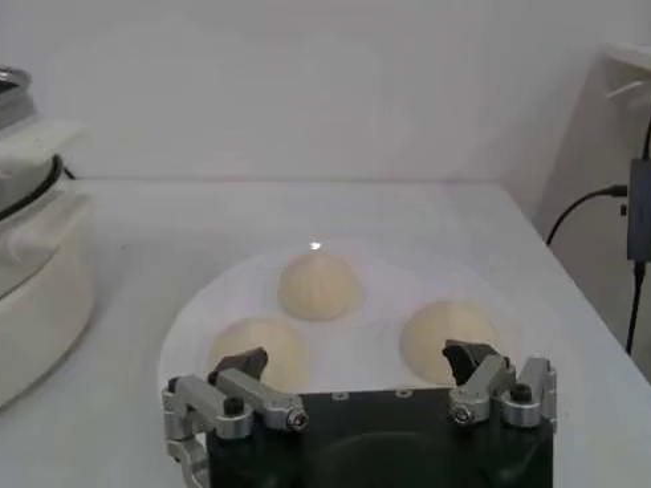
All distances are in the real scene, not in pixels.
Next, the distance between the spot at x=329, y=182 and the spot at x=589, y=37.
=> 42.1 cm
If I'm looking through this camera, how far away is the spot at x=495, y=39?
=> 60.3 cm
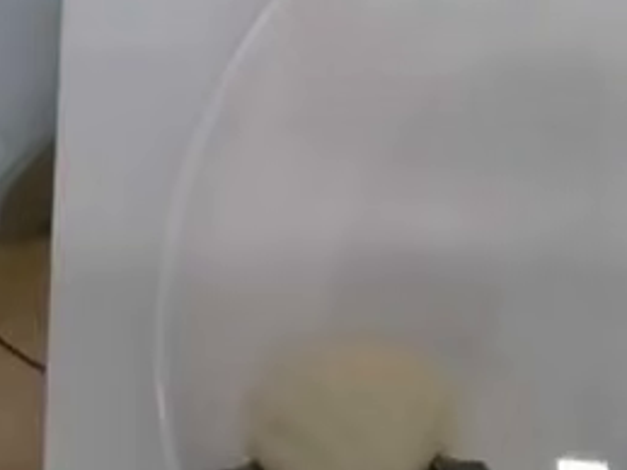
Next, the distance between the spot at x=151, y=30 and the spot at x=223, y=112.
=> 4.2 cm
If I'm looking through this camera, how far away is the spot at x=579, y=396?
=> 24.1 cm
